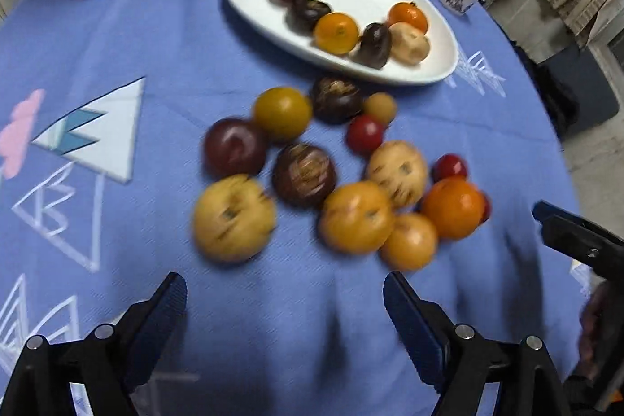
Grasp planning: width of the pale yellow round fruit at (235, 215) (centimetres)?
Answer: Something like 4.5cm.
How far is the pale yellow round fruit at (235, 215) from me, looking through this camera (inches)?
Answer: Close to 5.2in.
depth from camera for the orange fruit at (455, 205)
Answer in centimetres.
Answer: It's 15.7cm away.
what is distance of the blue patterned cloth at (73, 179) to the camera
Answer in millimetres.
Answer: It's roughly 153mm from the lens.
